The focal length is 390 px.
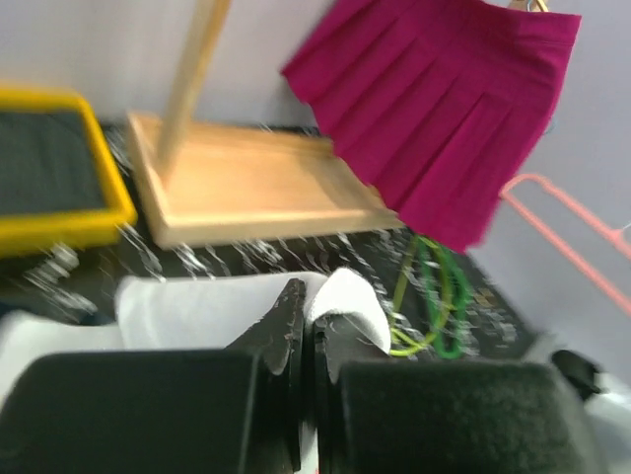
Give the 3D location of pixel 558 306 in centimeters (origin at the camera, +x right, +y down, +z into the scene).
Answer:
(58.4, 16.0, 92.1)

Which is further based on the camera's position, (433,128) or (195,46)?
(433,128)

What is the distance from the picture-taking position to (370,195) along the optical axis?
92.9cm

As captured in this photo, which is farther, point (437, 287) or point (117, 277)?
point (437, 287)

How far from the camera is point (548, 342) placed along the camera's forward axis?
35.85 inches

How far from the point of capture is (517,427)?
31mm

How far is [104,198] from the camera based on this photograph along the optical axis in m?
0.490

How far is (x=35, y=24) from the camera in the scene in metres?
0.490

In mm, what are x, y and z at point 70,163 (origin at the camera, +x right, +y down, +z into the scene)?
(-323, -101, 499)

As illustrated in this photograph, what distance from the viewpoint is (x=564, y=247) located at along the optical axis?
887 mm

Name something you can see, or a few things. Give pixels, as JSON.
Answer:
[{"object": "white cloth", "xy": [197, 305]}]

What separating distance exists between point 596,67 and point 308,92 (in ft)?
1.971

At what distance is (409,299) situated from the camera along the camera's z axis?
0.758 m

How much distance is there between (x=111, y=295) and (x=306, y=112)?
25.61 inches

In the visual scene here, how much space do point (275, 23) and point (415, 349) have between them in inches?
24.95

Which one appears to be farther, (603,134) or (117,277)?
(603,134)

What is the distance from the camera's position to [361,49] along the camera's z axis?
0.707m

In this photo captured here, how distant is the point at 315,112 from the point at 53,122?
1.490ft
